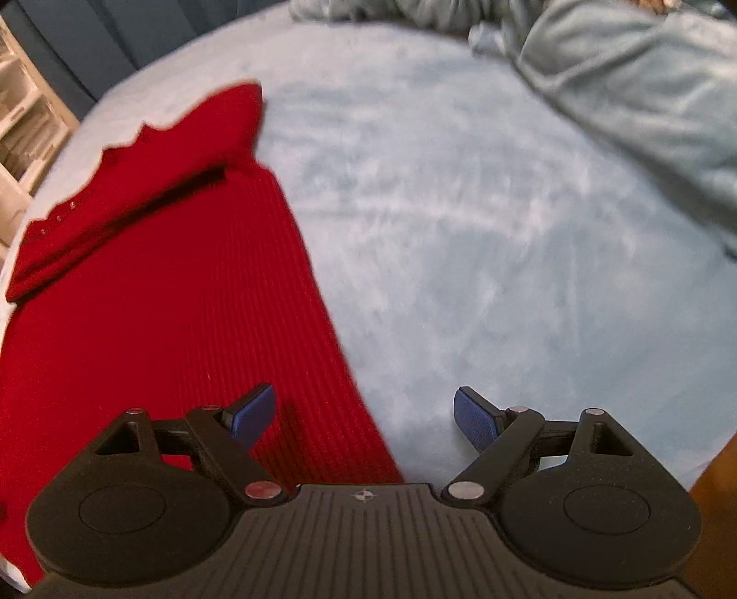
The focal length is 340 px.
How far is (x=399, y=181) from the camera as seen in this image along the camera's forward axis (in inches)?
10.51

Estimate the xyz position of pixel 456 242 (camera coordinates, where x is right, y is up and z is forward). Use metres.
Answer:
(0.061, 0.045, 0.228)

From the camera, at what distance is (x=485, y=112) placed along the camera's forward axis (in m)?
0.297

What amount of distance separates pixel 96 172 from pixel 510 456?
0.602 metres

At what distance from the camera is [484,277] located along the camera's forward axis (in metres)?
0.211

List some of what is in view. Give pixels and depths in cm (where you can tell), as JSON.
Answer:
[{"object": "bedcover", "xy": [483, 231], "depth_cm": 22.9}, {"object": "crumpled grey-blue blanket", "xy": [644, 92]}]

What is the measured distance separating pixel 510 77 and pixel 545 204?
0.232 metres

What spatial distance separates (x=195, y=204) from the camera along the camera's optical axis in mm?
290

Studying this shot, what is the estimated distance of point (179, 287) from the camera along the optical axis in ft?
0.807

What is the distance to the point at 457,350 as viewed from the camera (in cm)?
19.3

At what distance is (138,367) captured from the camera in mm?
217

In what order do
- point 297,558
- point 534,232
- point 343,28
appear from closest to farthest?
point 297,558 < point 534,232 < point 343,28

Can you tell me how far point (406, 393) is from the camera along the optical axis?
18.7 centimetres

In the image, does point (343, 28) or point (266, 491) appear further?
point (343, 28)

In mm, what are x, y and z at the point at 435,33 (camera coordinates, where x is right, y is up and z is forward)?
(117, 469, 444)

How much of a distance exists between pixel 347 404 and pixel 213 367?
0.308 ft

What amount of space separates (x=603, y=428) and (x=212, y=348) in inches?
8.60

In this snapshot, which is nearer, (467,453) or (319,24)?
(467,453)
